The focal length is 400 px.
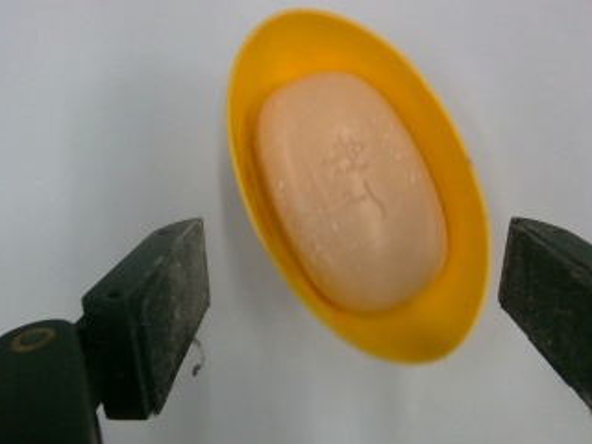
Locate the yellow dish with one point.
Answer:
(450, 313)

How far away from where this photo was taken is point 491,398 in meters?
0.172

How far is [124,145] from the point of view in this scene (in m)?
0.193

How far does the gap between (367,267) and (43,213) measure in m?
0.148

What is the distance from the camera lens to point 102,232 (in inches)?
7.38

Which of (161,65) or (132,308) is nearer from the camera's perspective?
(132,308)

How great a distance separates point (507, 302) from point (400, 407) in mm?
101

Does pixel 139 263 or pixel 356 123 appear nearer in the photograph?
pixel 139 263

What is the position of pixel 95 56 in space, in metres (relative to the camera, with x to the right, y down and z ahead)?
(-0.097, -0.080, 0.200)

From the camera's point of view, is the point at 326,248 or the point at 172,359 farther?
the point at 326,248

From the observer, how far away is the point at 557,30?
7.76 inches

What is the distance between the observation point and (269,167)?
15.9 cm

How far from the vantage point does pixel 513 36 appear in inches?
7.75

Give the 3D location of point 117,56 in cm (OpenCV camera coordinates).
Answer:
(-8.6, -8.0, 20.0)

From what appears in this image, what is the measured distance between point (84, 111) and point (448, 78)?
177mm

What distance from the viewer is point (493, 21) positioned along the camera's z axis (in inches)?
7.80

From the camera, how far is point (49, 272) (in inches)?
7.31

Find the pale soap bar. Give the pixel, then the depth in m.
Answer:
[350, 191], 0.158 m

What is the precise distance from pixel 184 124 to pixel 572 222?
0.625 ft
